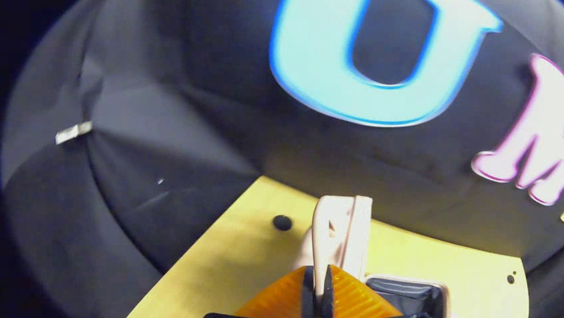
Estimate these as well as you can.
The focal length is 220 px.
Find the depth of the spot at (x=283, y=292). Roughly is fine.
94 millimeters
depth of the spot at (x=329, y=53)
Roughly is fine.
248 millimeters
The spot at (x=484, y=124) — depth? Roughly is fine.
214 millimeters
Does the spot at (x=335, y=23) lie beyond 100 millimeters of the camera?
yes
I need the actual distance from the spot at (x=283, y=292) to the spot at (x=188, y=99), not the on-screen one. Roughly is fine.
488 millimeters
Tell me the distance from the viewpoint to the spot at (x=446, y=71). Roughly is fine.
193 millimeters
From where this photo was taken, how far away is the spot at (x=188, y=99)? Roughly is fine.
459 millimeters
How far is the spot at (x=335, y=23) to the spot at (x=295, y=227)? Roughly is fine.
508 millimeters
